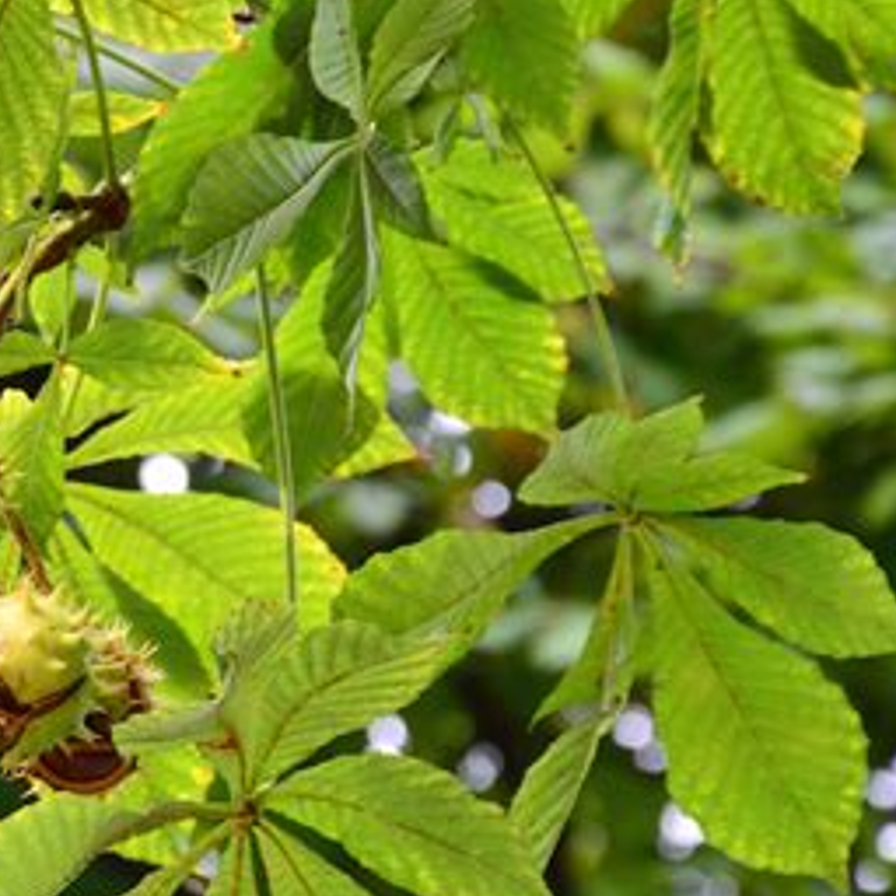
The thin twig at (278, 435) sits 1199 millimeters from the camera.
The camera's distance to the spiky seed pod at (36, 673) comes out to 1087 millimeters.
